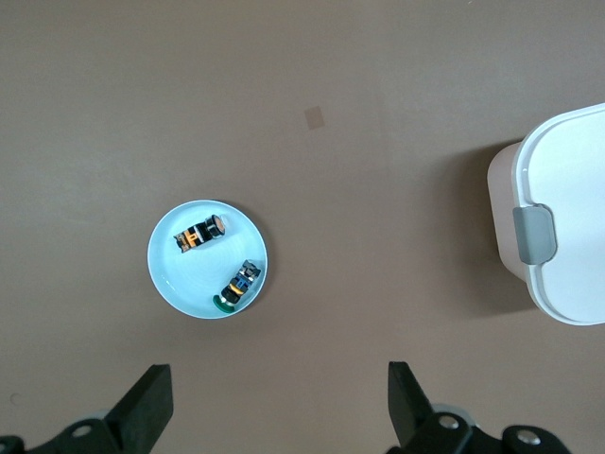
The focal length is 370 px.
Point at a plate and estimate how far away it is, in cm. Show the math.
Pixel: (187, 278)
Edge pixels: (147, 259), (267, 259)
Apparent span = 267 - 147 = 120 px
Physical span ≈ 18.6 cm
Depth = focal length * physical span / apparent span = 370 * 18.6 / 120 = 57.4 cm
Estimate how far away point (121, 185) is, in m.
0.567
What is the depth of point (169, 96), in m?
0.544
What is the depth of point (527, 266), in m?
0.406
